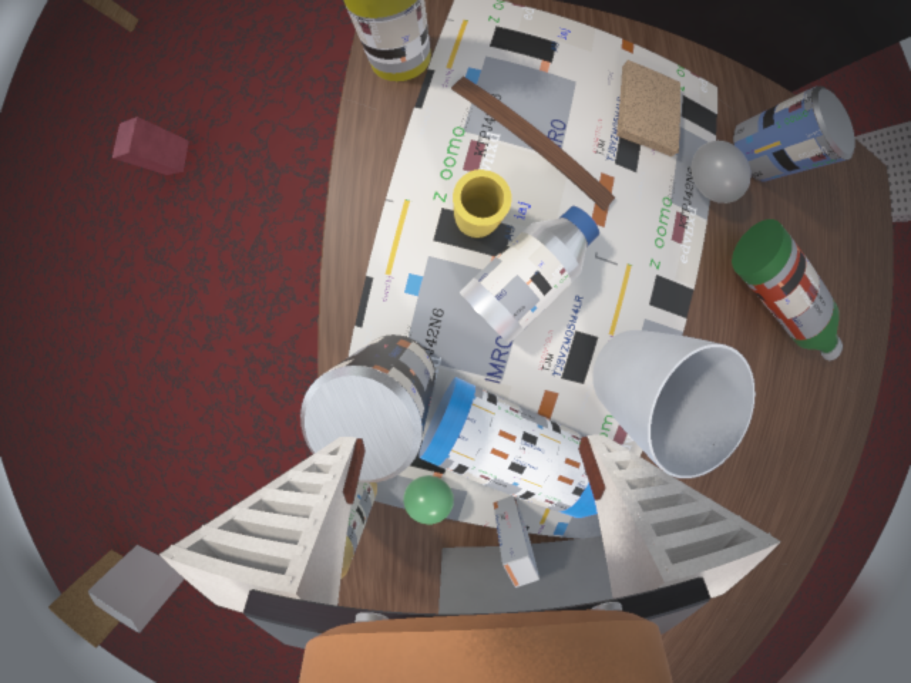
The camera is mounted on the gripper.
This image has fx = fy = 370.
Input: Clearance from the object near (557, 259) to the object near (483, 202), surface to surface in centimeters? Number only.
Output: 1.5
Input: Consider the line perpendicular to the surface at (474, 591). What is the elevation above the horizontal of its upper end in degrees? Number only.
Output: 0
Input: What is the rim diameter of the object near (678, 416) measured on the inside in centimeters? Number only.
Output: 8.4
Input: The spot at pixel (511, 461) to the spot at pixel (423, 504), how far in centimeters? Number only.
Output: 8.6
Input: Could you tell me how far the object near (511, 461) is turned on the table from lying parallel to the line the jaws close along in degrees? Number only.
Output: 26
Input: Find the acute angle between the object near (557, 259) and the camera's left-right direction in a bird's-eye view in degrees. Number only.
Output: 44
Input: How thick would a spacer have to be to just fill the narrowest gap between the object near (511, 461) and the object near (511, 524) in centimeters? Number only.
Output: 1.9
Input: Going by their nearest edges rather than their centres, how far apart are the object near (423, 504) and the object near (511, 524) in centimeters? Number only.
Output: 3.8
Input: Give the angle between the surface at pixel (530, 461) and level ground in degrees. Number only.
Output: 15
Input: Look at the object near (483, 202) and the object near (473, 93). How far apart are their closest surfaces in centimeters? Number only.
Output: 5.8
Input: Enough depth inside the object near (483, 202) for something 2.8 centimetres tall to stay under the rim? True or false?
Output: true
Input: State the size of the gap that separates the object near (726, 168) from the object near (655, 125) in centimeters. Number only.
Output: 1.4
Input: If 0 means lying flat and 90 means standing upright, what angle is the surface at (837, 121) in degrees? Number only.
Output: 0
